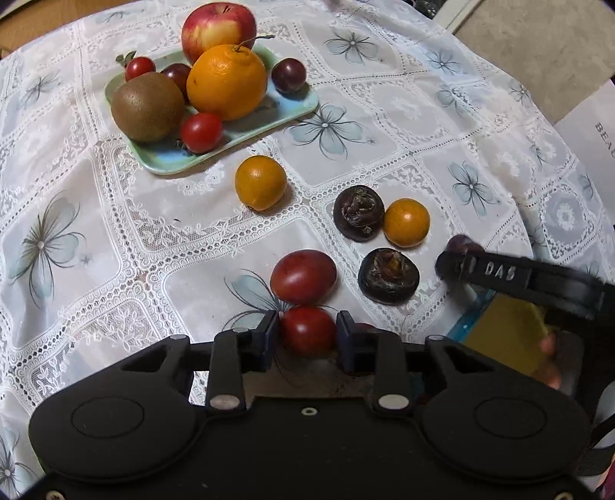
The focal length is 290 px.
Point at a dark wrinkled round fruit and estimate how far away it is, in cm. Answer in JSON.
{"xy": [389, 278], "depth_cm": 18.7}
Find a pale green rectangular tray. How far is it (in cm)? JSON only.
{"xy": [163, 159], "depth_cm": 19.2}
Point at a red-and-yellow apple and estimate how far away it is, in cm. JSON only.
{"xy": [216, 23], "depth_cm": 18.1}
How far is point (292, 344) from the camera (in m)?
0.14
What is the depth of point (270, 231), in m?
0.20
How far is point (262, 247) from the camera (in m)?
0.20
